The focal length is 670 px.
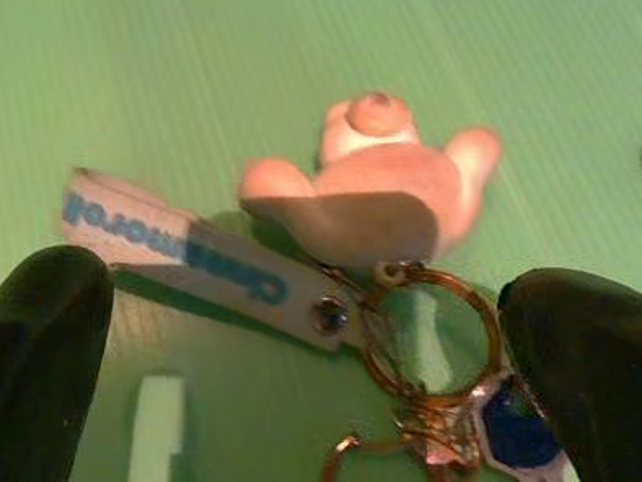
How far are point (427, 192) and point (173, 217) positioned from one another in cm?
4.8

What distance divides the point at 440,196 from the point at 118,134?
8.0 centimetres

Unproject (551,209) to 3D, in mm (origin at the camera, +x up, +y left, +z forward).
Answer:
(8, -55, 164)

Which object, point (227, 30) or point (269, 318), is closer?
point (269, 318)

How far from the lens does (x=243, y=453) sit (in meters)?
0.130

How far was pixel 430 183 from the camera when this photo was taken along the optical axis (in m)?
0.127

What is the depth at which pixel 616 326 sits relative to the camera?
0.261 ft

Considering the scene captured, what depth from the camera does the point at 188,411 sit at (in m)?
0.130

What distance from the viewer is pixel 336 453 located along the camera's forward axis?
0.418 ft

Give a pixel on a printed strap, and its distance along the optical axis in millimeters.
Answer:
[189,256], 124 millimeters

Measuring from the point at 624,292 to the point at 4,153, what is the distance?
134 mm

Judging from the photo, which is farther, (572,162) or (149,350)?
(572,162)

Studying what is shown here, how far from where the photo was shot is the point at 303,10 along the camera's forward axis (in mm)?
178

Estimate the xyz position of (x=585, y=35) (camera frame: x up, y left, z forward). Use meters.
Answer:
(0.056, -0.071, 0.184)

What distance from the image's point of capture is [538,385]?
0.322ft

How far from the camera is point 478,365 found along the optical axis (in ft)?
0.457

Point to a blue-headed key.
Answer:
(525,446)

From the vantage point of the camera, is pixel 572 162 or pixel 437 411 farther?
pixel 572 162

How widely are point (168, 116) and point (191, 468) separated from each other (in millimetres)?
83
